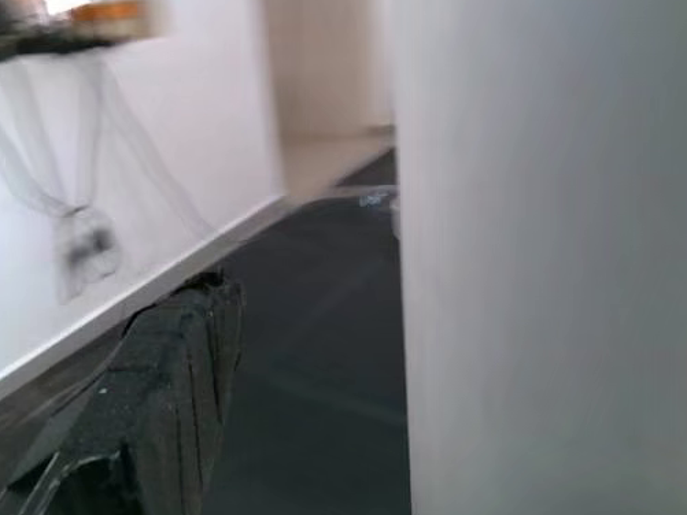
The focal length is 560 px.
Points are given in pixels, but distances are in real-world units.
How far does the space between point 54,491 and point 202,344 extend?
0.028 metres

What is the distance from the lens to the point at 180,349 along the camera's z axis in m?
0.077

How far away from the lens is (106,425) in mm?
64

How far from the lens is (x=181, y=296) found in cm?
9.4

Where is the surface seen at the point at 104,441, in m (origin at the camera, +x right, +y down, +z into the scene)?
(-0.026, 0.020, 0.063)

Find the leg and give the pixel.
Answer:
[588, 240]

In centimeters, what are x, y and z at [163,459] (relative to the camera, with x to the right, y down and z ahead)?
(-2.2, 2.4, 6.8)

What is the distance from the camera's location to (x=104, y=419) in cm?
6.5

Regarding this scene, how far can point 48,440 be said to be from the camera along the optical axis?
6.5 centimetres

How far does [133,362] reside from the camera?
0.075 metres

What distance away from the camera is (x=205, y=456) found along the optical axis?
0.079 m

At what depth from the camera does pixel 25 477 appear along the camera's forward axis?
62 mm
